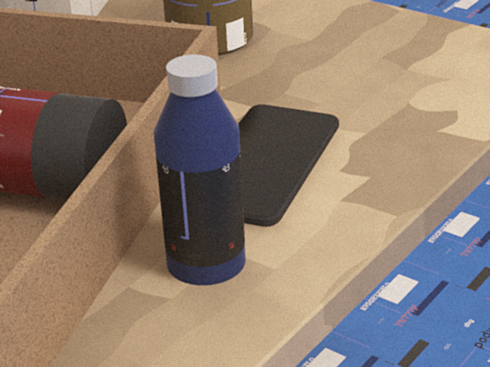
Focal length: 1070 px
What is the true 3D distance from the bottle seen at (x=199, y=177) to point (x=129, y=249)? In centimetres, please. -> 10.8 centimeters
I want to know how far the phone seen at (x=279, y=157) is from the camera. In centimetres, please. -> 81.1 centimeters
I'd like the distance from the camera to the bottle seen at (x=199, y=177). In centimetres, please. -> 65.1 centimeters
